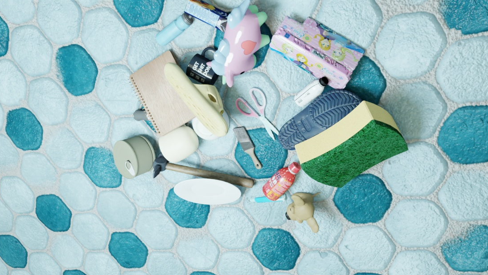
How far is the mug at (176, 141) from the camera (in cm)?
126.7
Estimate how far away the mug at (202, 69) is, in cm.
117.1
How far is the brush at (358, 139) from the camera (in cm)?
107.4
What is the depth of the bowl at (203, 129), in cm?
123.4
